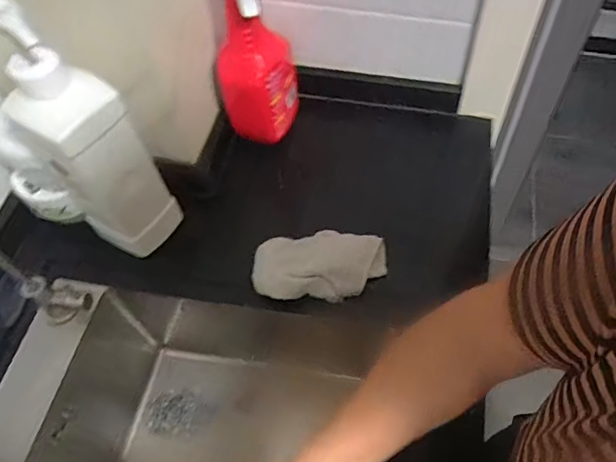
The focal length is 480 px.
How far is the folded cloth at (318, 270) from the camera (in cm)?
57.6
